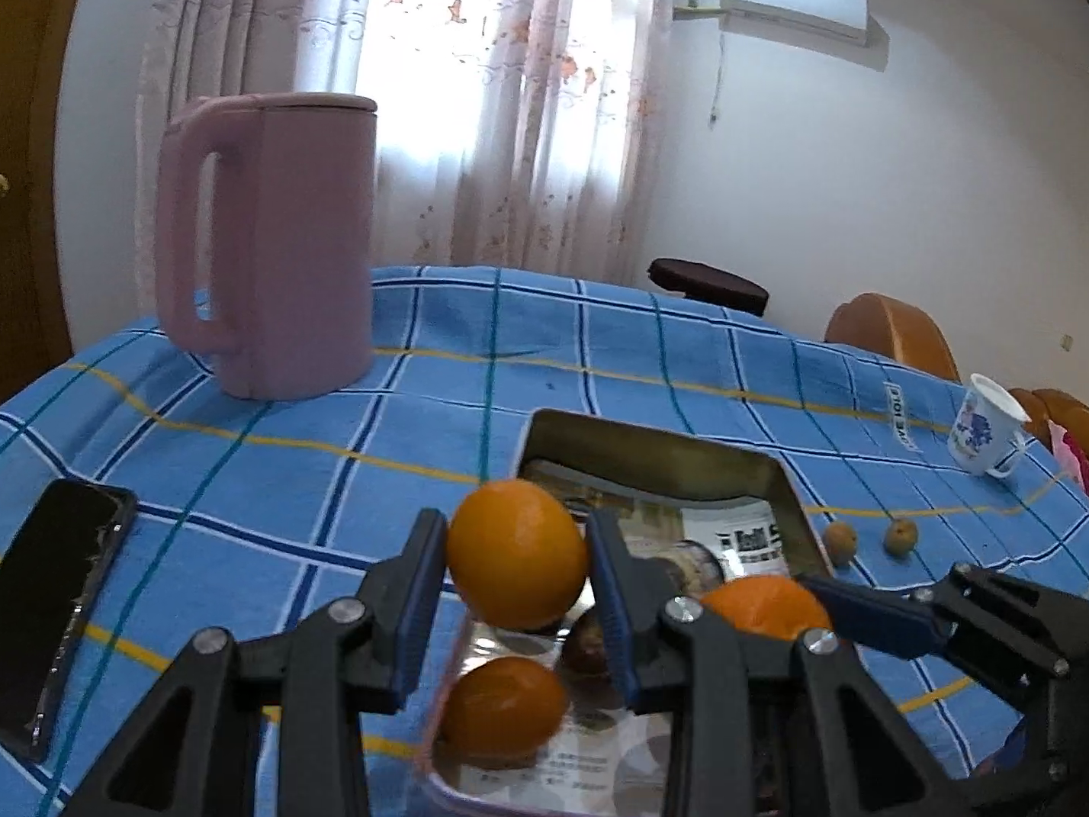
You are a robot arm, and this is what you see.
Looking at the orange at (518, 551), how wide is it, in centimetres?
My estimate is 3.2 cm.
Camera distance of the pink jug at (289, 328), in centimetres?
Roughly 28.4 cm.
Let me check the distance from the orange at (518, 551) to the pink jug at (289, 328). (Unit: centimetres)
It comes to 25.2 cm.
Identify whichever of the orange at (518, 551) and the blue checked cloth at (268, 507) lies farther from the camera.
That's the blue checked cloth.
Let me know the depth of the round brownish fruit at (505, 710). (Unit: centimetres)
Estimated at 11.4 cm.
